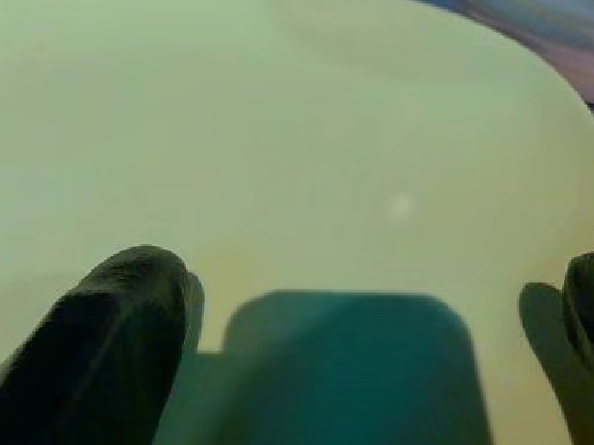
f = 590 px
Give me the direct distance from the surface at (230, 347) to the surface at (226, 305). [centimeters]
I get 0.9 cm.

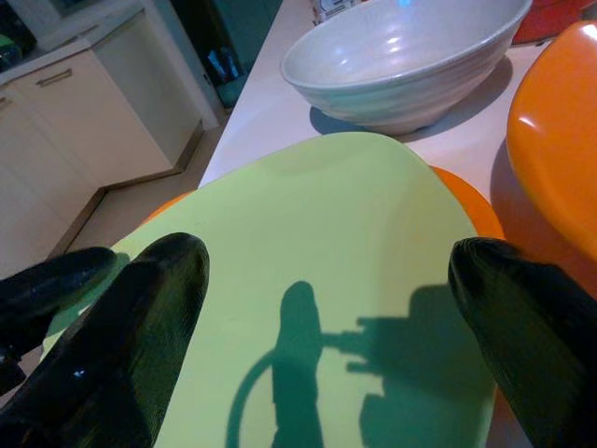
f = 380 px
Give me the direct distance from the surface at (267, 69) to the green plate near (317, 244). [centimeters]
I get 36.8 cm.

